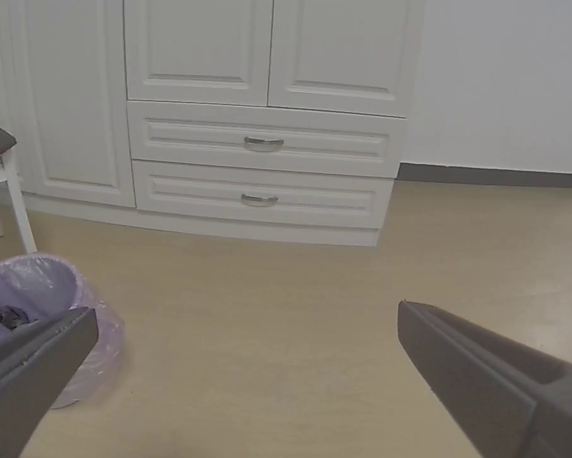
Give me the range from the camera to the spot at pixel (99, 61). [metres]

roughly 0.728 m

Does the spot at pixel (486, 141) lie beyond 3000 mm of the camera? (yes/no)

no

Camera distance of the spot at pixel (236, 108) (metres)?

roughly 0.821 m

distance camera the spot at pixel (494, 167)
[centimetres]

roughly 156.3 cm

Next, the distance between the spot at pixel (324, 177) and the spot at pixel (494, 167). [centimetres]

roughly 115.7 cm

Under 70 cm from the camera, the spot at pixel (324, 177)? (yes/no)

no

